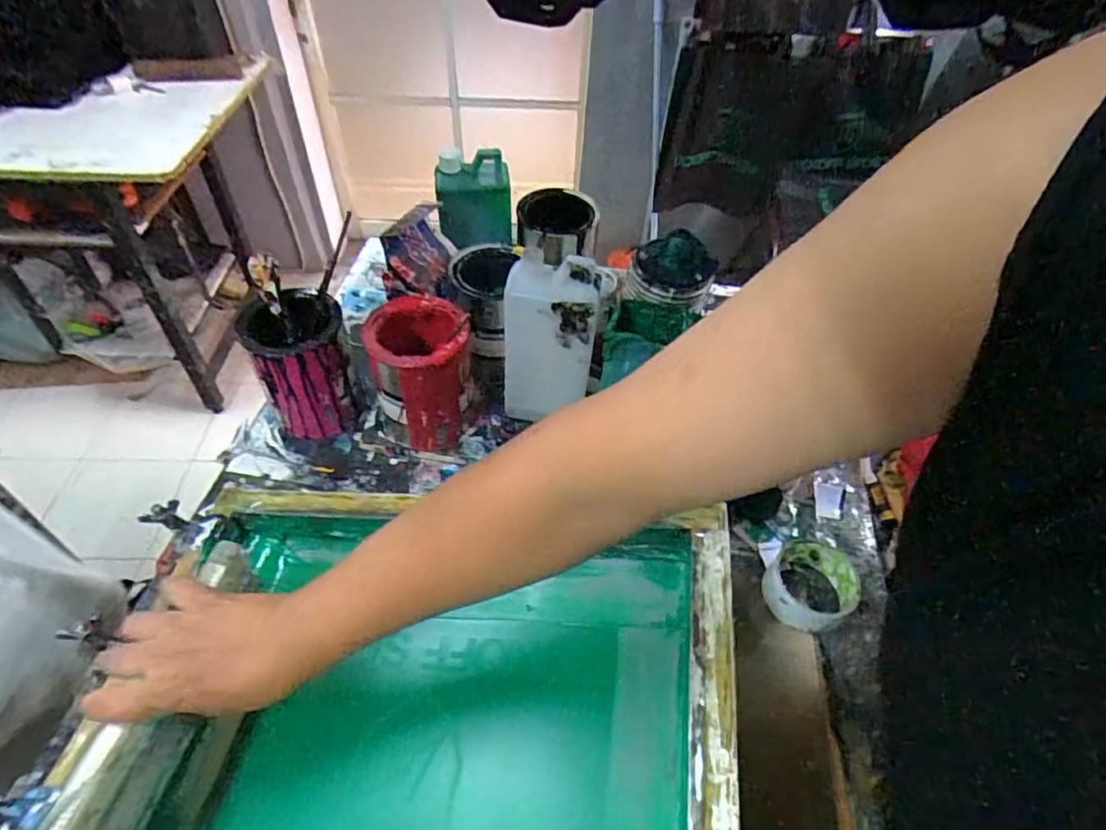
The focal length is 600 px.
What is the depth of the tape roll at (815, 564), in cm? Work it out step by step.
Edges: (761, 586), (861, 586)
True span: about 10.2 cm
Span in pixels = 861 - 761 = 100 px
Distance from the camera = focal length * true span / span in pixels = 600 * 10.2 / 100 = 61.2 cm
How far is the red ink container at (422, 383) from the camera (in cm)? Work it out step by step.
Edges: (416, 294), (416, 451)
True span: about 17.9 cm
Span in pixels = 451 - 294 = 157 px
Distance from the camera = focal length * true span / span in pixels = 600 * 17.9 / 157 = 68.4 cm
